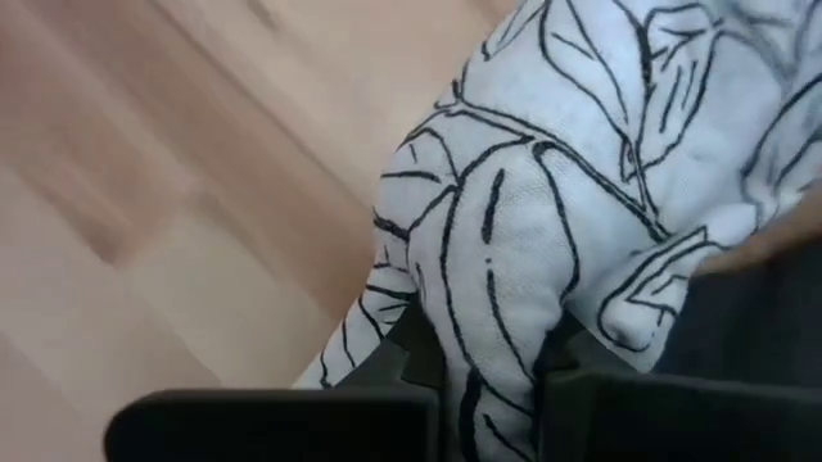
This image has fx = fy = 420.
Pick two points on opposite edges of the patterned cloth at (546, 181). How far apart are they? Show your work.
Physical span ~ 6.5 cm
Edge pixels: (445, 93), (684, 302)
Span in pixels = sqrt((684 - 445)**2 + (302 - 93)**2) = 317 px
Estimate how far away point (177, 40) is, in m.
0.144
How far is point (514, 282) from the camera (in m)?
0.071
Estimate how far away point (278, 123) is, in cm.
14.1
